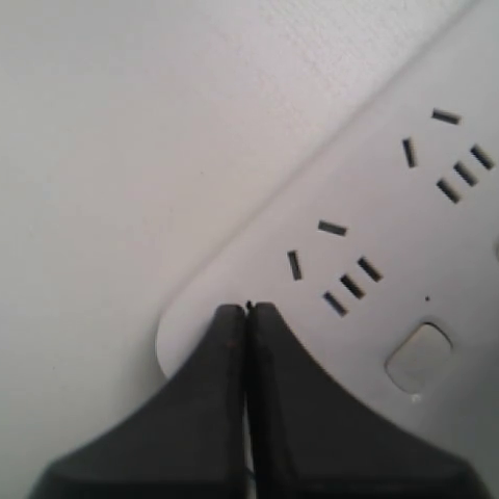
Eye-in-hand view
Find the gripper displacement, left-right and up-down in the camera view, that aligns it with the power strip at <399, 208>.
3.9 cm to the right; 3.0 cm up
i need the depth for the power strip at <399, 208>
About 13.1 cm
